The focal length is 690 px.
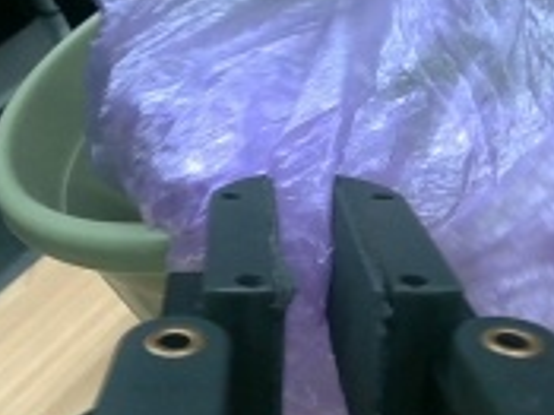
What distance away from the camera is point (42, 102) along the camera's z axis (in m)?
0.25

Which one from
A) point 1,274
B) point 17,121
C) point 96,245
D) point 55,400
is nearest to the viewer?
point 96,245

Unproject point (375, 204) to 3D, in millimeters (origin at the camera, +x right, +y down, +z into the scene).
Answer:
(13, 0, 96)

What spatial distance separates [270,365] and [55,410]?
14.32 inches

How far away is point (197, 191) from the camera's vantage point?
0.11 metres

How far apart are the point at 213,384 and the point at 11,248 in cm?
190.8

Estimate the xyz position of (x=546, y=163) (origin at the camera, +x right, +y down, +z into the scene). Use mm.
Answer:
(44, -7, 114)

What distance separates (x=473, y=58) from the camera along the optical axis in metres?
0.13

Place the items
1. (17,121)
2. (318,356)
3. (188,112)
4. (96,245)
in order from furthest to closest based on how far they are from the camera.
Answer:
(17,121), (96,245), (188,112), (318,356)

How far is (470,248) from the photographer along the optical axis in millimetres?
108

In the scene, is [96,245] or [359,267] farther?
[96,245]

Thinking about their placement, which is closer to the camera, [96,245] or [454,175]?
[454,175]

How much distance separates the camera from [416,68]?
0.13 meters

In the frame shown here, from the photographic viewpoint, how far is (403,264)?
0.08 metres

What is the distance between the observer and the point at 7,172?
20.1cm

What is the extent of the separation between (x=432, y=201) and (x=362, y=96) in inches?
0.95

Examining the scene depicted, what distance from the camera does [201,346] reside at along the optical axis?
0.07 meters

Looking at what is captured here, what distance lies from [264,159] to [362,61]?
3.0cm

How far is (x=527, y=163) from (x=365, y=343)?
0.166ft

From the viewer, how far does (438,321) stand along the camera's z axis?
0.252ft

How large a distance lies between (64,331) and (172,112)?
0.37 metres

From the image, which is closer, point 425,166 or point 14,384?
point 425,166

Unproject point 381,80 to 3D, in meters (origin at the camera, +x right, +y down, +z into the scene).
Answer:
(0.019, -0.023, 0.127)
